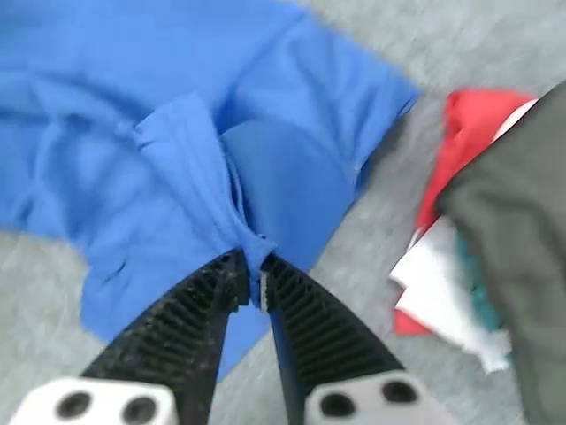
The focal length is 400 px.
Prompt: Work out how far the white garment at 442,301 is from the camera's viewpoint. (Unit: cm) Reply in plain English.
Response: The white garment at 442,301 sits about 25.6cm away.

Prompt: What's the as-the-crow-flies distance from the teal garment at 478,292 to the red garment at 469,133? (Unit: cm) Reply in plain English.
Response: Roughly 9.7cm.

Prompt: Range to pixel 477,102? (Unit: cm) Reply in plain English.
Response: About 24.2cm from the camera.

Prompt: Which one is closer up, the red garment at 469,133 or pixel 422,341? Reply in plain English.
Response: The red garment at 469,133 sits closer.

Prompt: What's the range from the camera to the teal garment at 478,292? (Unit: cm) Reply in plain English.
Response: Approximately 24.7cm.

